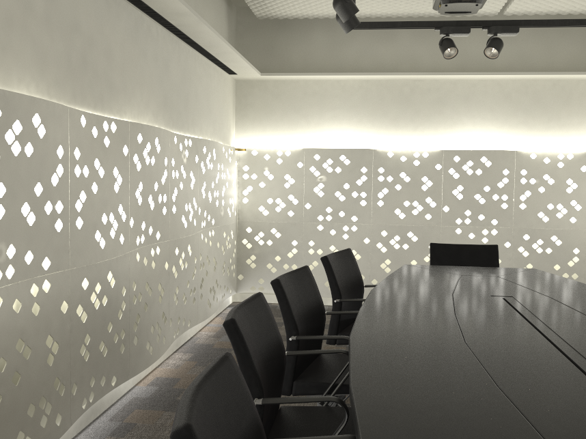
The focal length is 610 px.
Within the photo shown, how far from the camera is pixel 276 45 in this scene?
5407 mm

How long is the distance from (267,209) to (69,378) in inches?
120

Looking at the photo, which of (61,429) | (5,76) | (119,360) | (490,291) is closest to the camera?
(5,76)

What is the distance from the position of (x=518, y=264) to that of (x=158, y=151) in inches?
128

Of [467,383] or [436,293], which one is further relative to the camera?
[436,293]

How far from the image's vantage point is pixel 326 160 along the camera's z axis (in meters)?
5.26

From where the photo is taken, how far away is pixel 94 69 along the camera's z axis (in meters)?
2.76

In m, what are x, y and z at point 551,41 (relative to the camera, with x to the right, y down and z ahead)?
(2.20, -1.51, 5.09)

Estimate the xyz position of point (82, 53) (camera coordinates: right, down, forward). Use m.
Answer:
(-0.91, -0.72, 2.65)

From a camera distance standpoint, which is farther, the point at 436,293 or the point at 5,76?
the point at 436,293

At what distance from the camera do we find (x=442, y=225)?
204 inches

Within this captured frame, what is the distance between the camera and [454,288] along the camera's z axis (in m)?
2.72

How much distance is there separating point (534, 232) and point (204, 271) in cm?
276

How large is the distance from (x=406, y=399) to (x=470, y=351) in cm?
45

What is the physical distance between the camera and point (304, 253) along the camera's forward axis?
17.6ft

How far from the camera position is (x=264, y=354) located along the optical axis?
73.4 inches

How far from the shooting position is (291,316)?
229 cm

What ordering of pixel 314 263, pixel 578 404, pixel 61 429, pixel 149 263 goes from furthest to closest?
pixel 314 263
pixel 149 263
pixel 61 429
pixel 578 404

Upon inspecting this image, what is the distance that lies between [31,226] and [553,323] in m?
1.87

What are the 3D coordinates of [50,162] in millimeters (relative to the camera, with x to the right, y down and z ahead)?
(-909, -213, 2294)

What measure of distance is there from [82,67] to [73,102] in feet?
0.59

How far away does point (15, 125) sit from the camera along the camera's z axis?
2.18m
